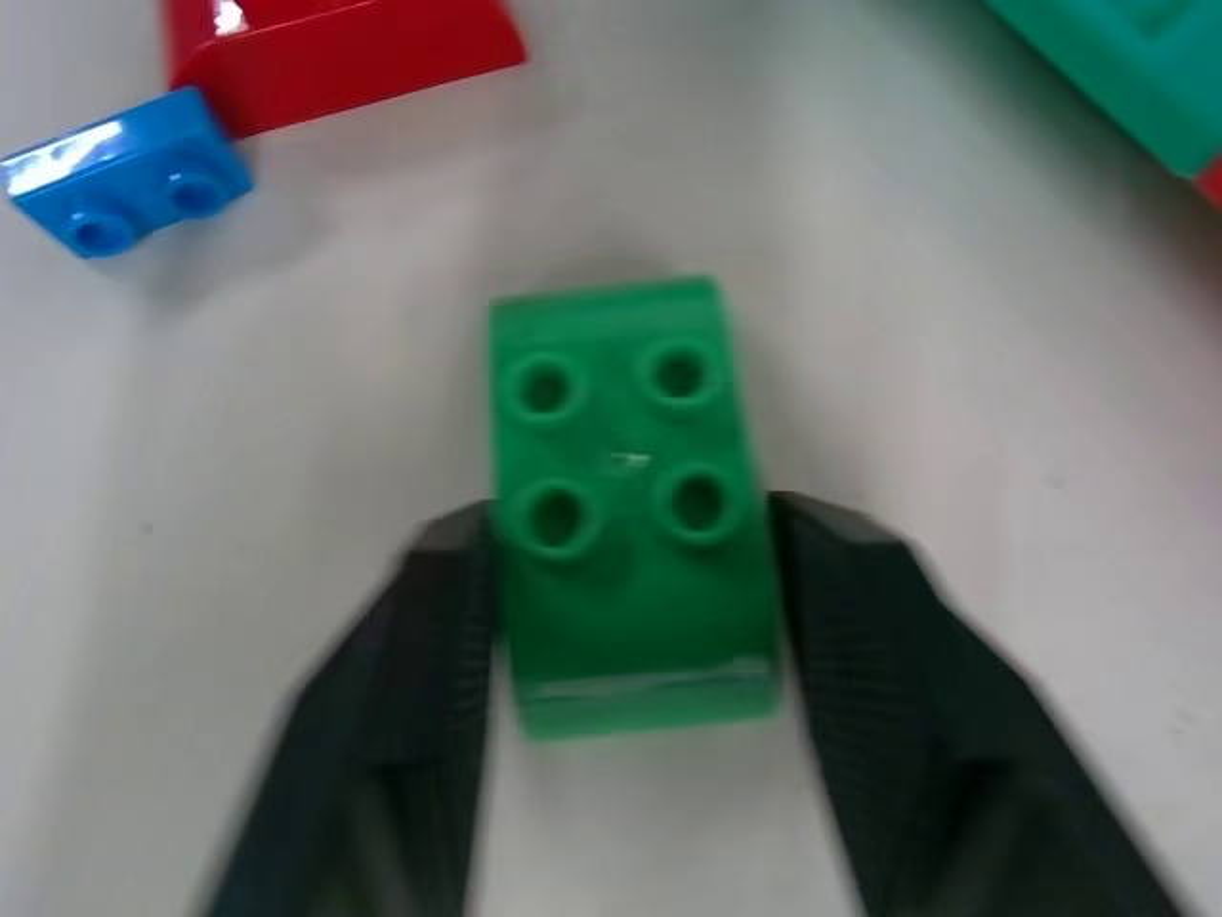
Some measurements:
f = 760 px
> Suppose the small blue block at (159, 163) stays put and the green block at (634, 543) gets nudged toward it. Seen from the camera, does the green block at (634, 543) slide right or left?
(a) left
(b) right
a
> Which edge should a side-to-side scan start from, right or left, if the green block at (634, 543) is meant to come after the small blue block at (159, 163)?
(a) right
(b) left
b
